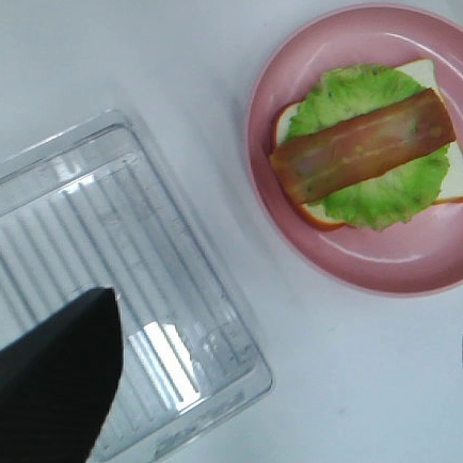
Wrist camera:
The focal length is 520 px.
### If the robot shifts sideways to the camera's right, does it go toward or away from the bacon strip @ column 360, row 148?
toward

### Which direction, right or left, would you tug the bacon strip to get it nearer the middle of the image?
left

